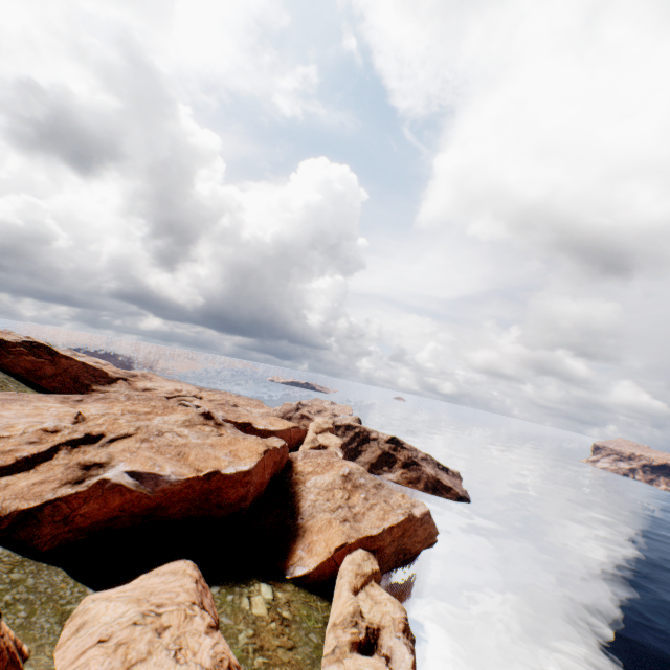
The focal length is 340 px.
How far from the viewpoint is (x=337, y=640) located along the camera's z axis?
27.7 m

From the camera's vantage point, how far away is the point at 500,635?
3662 cm

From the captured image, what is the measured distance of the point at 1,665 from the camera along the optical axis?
1534 centimetres

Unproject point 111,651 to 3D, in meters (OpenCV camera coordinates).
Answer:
(-12.00, 17.00, 17.98)

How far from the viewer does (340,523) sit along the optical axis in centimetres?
4241

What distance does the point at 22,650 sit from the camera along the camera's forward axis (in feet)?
58.6

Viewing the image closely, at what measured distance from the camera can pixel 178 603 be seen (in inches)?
886

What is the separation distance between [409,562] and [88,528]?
39.4 meters

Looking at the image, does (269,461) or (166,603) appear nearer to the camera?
(166,603)

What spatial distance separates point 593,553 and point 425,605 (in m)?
46.7

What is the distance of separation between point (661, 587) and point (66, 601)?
82802 mm

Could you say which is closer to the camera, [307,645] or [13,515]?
[13,515]

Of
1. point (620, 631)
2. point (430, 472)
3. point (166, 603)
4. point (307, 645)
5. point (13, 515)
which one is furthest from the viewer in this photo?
point (430, 472)

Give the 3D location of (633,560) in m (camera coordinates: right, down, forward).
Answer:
(57.16, 43.14, 64.06)

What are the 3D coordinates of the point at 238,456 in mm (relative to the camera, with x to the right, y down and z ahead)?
(-12330, 15530, 42656)

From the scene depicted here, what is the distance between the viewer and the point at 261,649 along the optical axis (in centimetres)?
2544

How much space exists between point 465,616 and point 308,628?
20419mm

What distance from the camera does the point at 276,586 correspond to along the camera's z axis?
1323 inches

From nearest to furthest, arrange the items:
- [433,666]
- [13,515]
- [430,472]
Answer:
[13,515]
[433,666]
[430,472]

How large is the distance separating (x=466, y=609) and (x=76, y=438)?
48.8 m

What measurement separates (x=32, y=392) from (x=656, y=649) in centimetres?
9327

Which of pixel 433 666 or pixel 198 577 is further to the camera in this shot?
pixel 433 666

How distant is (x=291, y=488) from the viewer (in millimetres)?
54438
